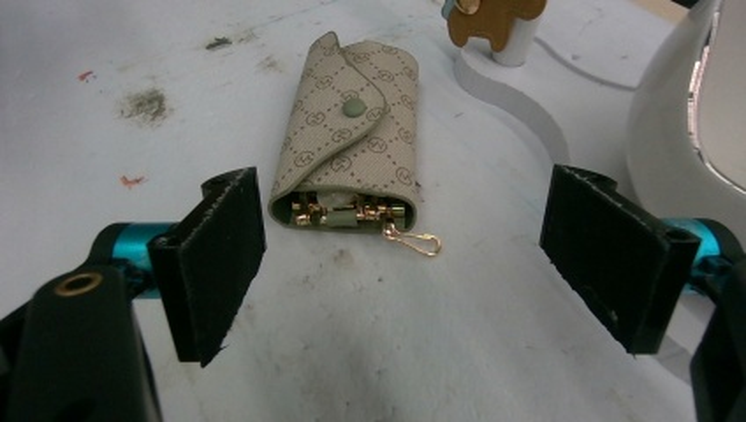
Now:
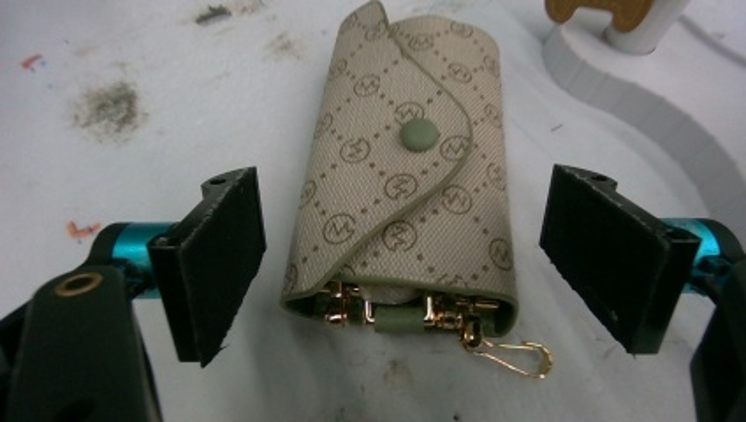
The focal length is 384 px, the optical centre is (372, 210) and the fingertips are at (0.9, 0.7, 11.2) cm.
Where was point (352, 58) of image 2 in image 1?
[316, 67]
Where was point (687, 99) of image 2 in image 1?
[540, 94]
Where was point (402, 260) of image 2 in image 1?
[342, 176]
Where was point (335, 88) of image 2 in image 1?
[304, 85]
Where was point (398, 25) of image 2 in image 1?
[348, 47]
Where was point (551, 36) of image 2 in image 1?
[458, 56]
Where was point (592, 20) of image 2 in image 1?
[480, 44]
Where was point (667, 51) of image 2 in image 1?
[531, 64]
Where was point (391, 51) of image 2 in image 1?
[340, 62]
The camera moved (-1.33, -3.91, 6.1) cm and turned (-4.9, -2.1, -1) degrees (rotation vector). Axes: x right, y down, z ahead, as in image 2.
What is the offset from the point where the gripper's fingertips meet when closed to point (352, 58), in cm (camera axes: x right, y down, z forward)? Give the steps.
Match in image 1: (316, 67)
Lens distortion: small
Corrected for the turn = (316, 67) rotated by (4.9, 2.1, 1) degrees = (331, 28)
Shift in y = 28 - 58 = -30 px
Pixels from centre = 28 - 210 = -182 px
Depth = (focal length · move down - pixels from centre · move ahead) / shift = (384 · (-3.91) - (-182) · 6.1) / (-30) = (-1501.44 - (-1110.2)) / (-30) = -391.24 / (-30) = 13.0 cm
Right of the camera = (x - centre x) · depth / focal length = (352 - 372) · 13.0 / 384 = -0.7 cm
Down from the camera = (y - centre y) · depth / focal length = (58 - 210) · 13.0 / 384 = -5.1 cm
From the fingertips = (right, down, depth) - fingertips = (-0.7, -5.1, 13.0) - (0.9, 0.7, 11.2) = (-1.6, -5.8, 1.8) cm
Between the fingers? no
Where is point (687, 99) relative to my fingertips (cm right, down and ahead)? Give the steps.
Match in image 1: (540, 94)
Lens distortion: small
Corrected for the turn = (540, 94) rotated by (4.9, 2.1, 1) degrees = (565, 58)
Shift in x = 565 - 687 = -122 px
Pixels from centre = 565 - 372 = 193 px
Depth = (focal length · move right - pixels from centre · move ahead) / shift = (384 · (-1.33) - 193 · 6.1) / (-122) = (-510.72 - 1177.3) / (-122) = -1688.02 / (-122) = 13.8 cm
Right of the camera = (x - centre x) · depth / focal length = (687 - 372) · 13.8 / 384 = 11.3 cm
Down from the camera = (y - centre y) · depth / focal length = (99 - 210) · 13.8 / 384 = -4.0 cm
From the fingertips = (right, down, depth) - fingertips = (11.3, -4.0, 13.8) - (0.9, 0.7, 11.2) = (10.4, -4.7, 2.6) cm
Between the fingers? no
